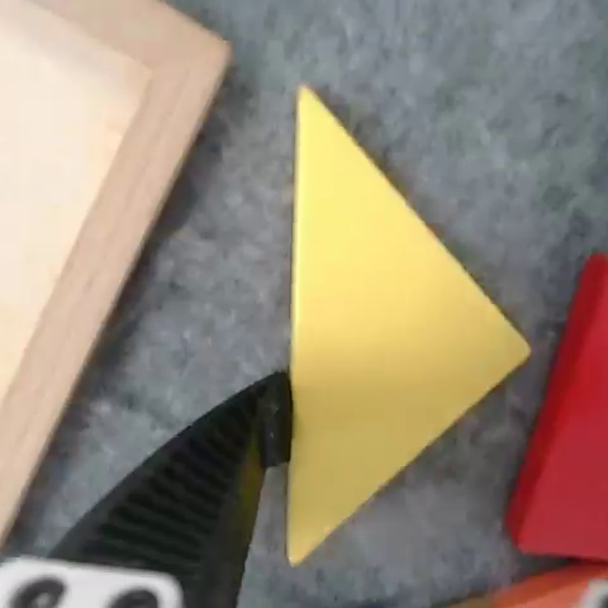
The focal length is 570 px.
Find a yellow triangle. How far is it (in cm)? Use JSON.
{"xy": [402, 342], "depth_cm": 11.3}
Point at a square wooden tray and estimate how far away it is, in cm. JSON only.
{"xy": [63, 108], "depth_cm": 10.5}
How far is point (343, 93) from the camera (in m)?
0.111
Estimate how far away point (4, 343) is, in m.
0.114
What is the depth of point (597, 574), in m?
0.137
